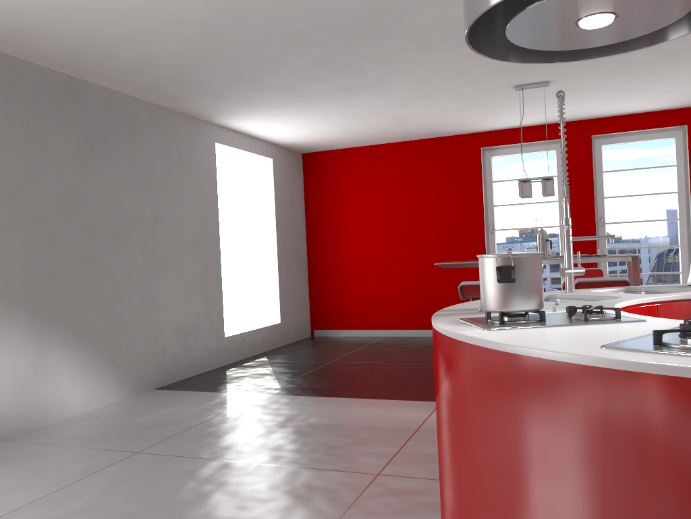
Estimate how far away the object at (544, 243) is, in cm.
549.5
